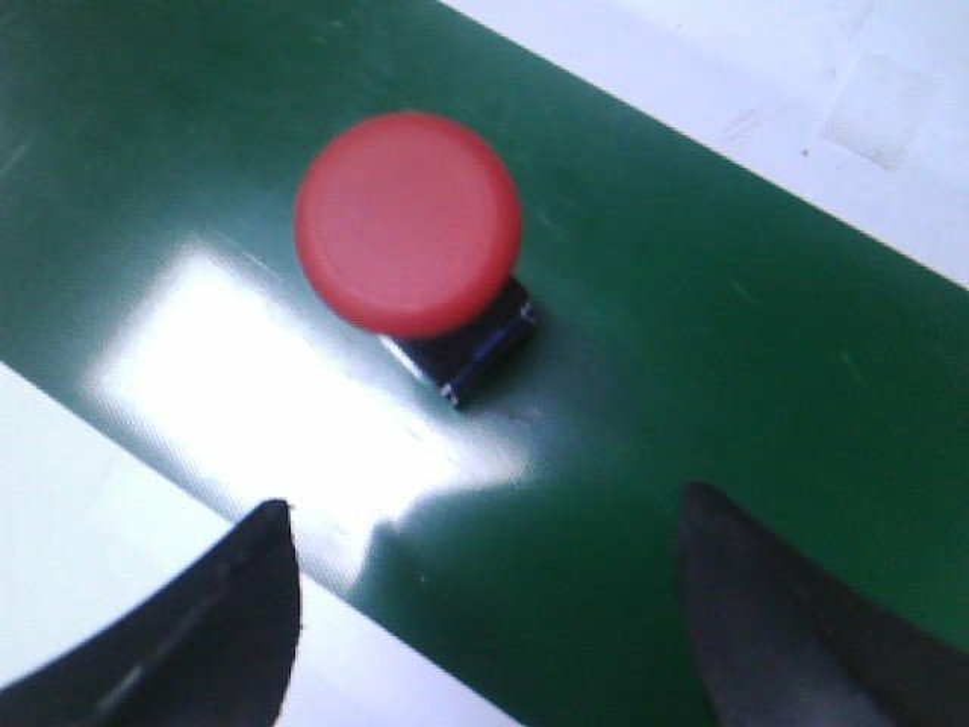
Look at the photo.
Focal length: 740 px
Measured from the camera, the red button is 11.6 cm away.
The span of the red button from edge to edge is 3.5 cm.
